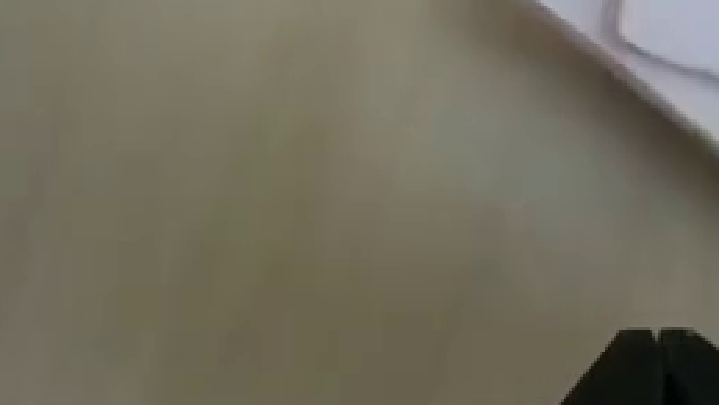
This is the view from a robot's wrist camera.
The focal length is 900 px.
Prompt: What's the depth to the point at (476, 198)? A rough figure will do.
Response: About 0.12 meters from the camera.

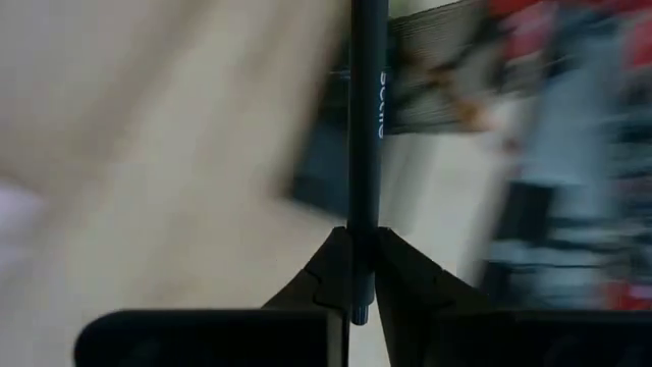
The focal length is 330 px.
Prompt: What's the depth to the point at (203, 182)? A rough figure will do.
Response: About 0.24 meters from the camera.

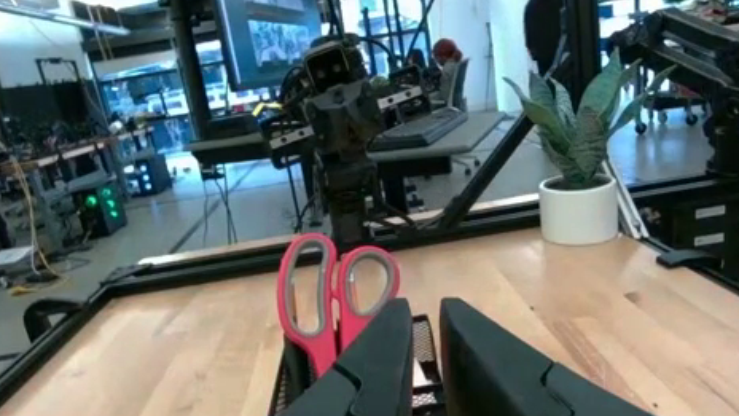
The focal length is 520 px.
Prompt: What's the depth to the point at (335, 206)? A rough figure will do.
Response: About 0.75 meters from the camera.

